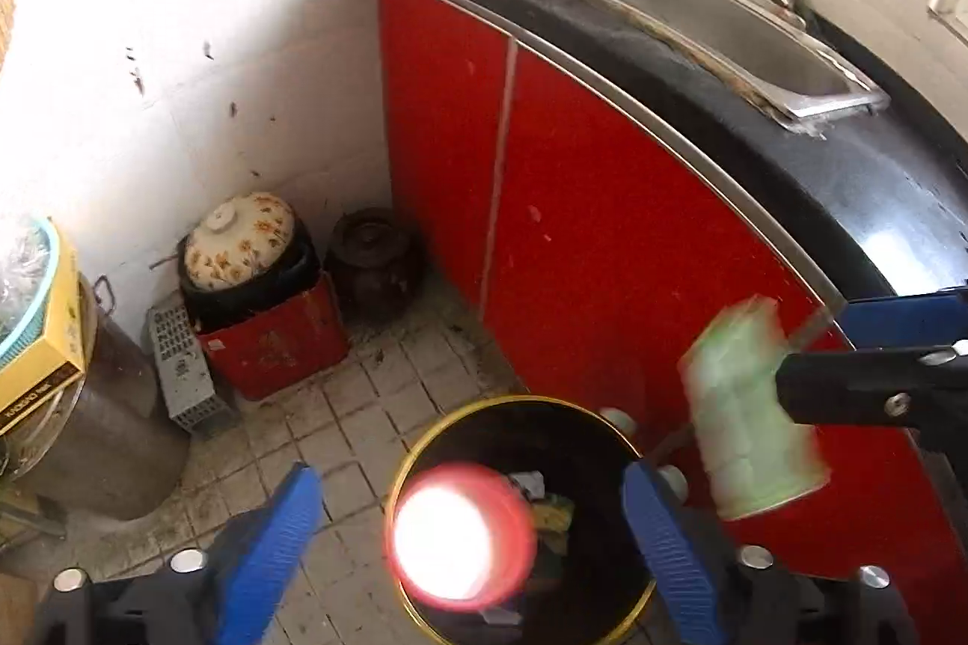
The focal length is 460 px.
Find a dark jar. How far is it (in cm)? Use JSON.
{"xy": [375, 256], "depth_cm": 87.4}
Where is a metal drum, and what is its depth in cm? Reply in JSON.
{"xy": [106, 428], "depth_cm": 58.5}
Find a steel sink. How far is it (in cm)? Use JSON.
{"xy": [690, 10], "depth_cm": 48.7}
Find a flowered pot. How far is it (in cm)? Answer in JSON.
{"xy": [256, 302], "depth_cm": 71.3}
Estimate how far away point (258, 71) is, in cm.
61.8
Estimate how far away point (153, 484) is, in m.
0.744
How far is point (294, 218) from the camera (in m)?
0.767
